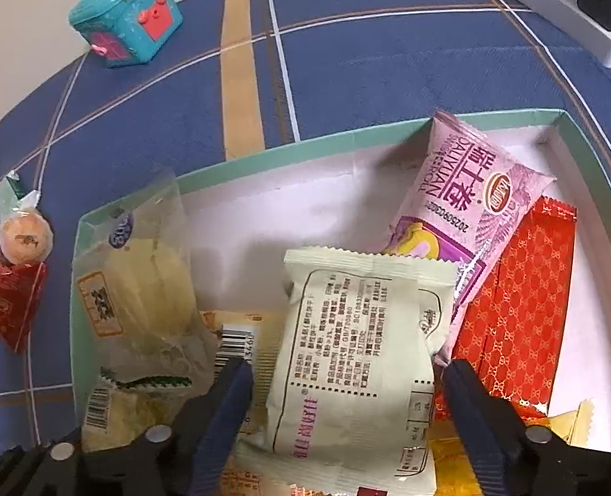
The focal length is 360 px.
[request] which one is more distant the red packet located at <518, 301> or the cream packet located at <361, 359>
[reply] red packet
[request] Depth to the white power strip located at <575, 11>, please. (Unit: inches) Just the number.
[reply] 7
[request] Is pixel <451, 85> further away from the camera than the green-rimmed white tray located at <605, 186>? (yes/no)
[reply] Yes
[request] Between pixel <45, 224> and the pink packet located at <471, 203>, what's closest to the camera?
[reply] pink packet located at <471, 203>
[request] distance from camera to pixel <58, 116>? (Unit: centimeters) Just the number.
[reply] 29
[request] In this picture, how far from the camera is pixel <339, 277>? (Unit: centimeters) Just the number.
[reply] 12
